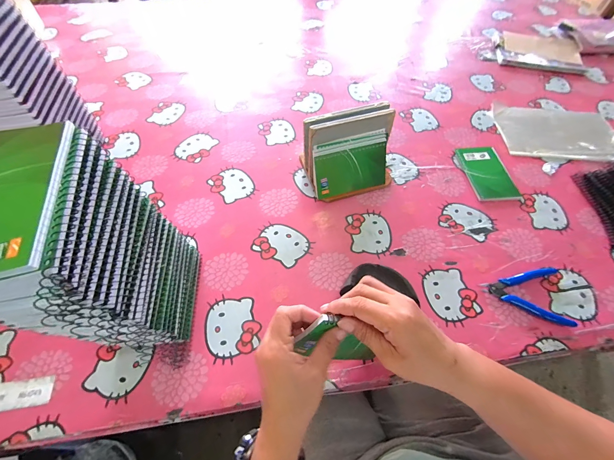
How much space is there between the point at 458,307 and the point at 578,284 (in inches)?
7.74

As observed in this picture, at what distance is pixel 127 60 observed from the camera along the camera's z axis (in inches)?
29.71

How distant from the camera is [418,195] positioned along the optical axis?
1.700 ft

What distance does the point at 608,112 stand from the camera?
0.661 metres

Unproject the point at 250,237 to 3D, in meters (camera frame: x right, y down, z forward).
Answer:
(-0.094, 0.012, 0.467)

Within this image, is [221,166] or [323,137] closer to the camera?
[323,137]

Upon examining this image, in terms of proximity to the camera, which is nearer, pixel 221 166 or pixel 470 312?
pixel 470 312

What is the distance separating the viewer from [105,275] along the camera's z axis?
0.744ft

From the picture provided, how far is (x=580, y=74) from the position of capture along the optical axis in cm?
75.1

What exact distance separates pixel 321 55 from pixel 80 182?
749 mm

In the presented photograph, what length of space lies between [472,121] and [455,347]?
0.568 meters

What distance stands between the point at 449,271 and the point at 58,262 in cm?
46.2

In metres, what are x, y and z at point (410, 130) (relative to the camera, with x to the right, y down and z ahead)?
(0.227, -0.218, 0.616)

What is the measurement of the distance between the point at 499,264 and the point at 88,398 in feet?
1.969

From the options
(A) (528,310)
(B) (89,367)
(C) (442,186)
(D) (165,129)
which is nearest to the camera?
(B) (89,367)

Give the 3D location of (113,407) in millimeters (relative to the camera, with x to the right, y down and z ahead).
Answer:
(-234, 214, 340)

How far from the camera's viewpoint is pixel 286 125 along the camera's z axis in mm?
614

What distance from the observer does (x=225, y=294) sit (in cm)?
41.7

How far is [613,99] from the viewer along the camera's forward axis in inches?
26.79

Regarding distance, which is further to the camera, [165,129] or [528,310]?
[165,129]

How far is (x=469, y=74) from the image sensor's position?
735 mm

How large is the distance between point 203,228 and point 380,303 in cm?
33.5

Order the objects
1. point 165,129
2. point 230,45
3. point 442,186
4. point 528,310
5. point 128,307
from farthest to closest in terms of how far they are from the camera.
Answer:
point 230,45 > point 165,129 > point 442,186 > point 528,310 > point 128,307
